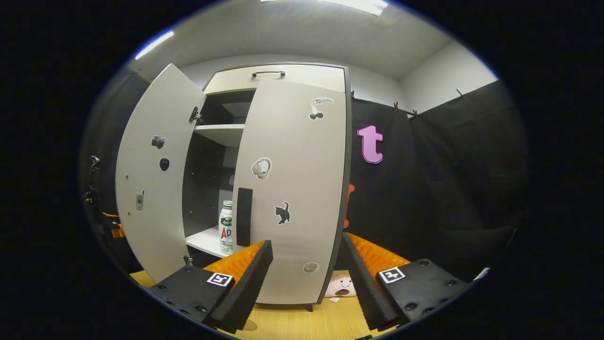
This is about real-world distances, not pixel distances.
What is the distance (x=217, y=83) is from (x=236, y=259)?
71.3 centimetres

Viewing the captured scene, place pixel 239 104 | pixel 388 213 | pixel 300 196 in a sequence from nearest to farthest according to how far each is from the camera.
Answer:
pixel 300 196
pixel 239 104
pixel 388 213

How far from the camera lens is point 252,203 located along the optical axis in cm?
38.8

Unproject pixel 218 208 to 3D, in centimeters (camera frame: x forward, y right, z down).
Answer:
(68.7, -44.6, 21.0)

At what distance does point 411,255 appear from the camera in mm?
769

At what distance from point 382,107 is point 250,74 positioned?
1.062m

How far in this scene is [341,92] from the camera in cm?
44.2

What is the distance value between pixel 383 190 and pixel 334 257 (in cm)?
70.4

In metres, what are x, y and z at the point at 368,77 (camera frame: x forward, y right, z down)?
(1.745, 1.050, -1.719)

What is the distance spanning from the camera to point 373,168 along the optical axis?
92.3 centimetres

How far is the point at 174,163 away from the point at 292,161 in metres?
0.391

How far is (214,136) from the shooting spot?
0.539 metres

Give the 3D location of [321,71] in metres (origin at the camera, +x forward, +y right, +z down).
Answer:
(0.467, 0.075, -0.465)

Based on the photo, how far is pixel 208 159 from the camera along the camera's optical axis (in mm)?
580

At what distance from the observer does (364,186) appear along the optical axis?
905 millimetres

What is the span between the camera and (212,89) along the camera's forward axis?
0.455 meters

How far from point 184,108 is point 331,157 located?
1.723ft

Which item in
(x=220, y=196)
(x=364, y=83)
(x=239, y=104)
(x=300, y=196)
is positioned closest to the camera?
(x=300, y=196)

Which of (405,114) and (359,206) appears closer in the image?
(359,206)

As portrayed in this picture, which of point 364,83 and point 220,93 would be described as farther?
point 364,83

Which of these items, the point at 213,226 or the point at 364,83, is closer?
the point at 213,226

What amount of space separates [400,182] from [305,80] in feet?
3.123

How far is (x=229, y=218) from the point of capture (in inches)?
16.05
